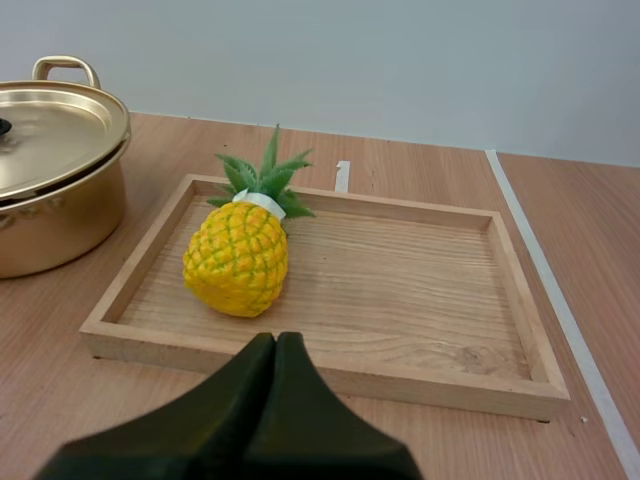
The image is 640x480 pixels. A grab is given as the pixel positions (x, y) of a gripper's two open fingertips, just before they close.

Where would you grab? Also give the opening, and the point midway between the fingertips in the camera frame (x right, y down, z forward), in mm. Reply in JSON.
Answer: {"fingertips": [[167, 272], [305, 258]], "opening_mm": 82, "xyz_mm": [-51, 13, 234]}

